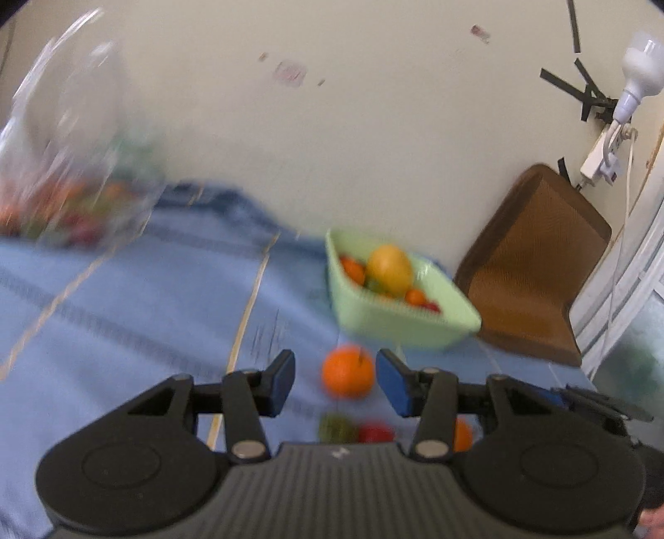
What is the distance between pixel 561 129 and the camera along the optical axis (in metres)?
0.362

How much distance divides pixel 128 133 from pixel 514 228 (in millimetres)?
533

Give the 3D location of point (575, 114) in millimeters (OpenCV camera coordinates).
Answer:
(402, -267, 347)

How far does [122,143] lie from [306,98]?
0.711 feet

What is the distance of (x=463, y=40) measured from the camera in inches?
11.66

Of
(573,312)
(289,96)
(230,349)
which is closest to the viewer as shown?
(230,349)

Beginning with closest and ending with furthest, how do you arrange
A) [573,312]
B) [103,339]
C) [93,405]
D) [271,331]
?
[93,405], [103,339], [271,331], [573,312]

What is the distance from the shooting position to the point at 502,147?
1.242ft

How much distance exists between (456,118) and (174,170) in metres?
0.379

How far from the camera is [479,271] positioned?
46.7 centimetres

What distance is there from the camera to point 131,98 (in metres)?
0.224

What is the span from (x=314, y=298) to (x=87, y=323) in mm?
216

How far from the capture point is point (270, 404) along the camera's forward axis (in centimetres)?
9.8

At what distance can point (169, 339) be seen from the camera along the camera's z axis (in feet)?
0.651

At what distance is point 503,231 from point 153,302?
0.467 m

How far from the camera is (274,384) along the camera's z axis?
0.106 metres

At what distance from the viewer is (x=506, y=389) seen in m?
0.081

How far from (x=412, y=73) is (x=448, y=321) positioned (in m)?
0.298

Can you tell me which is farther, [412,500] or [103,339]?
[103,339]

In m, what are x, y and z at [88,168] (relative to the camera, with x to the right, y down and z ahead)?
(-0.243, -0.104, 0.226)

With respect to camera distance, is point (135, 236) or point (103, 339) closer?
point (103, 339)

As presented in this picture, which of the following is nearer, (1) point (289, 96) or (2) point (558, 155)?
(1) point (289, 96)

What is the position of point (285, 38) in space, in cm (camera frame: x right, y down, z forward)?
(-5.6, -27.3, 28.7)
